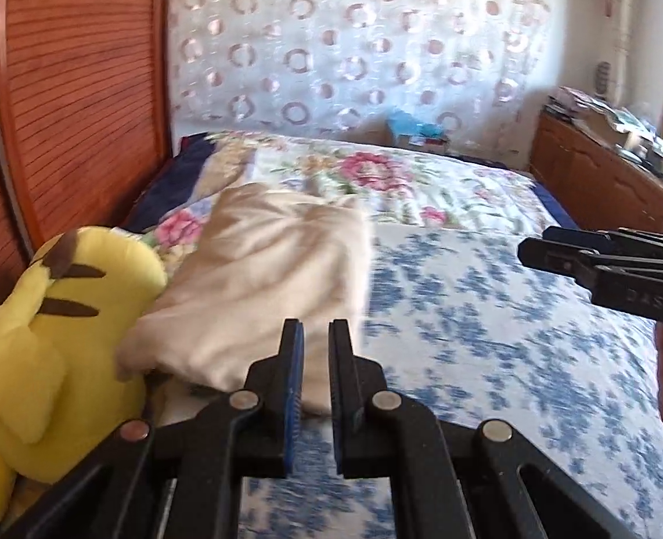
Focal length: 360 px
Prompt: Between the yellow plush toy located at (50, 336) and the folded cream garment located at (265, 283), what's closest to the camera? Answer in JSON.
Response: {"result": "folded cream garment"}

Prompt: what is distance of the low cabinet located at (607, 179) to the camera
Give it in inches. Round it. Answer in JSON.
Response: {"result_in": 55}

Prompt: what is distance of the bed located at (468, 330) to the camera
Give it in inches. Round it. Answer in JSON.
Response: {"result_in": 12}

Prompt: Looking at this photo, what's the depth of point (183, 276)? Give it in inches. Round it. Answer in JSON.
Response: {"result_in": 11}

